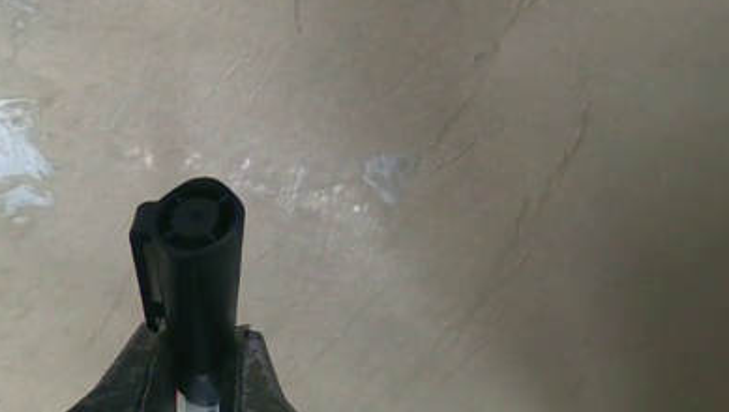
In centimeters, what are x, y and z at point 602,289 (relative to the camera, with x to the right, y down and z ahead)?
(7.9, 2.8, 28.6)

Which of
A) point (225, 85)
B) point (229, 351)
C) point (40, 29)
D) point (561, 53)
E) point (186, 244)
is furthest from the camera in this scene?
point (561, 53)

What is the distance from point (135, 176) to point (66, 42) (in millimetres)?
43

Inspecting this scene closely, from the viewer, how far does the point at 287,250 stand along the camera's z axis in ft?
0.810

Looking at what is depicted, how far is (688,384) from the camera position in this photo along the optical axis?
31.7 centimetres

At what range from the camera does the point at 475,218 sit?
0.260 m

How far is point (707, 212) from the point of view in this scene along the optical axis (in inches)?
11.17

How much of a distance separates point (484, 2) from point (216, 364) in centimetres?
14.4

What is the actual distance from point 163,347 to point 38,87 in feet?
0.369

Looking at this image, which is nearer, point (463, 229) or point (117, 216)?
point (117, 216)

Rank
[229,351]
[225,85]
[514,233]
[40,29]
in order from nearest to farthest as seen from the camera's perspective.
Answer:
[229,351], [40,29], [225,85], [514,233]

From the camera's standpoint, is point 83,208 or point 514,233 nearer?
point 83,208

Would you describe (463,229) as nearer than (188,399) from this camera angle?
No

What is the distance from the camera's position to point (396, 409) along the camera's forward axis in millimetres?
286

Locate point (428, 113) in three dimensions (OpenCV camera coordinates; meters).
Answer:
(0.018, -0.027, 0.240)

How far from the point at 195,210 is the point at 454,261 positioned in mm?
172

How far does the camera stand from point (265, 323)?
0.256 m

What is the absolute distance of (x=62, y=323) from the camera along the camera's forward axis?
0.237 metres

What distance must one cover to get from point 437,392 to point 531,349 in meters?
0.036

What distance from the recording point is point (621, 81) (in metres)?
0.253

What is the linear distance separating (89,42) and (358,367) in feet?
0.456

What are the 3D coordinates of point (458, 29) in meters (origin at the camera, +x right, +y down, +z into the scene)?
(0.025, -0.049, 0.231)

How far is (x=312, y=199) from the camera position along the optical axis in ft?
0.794
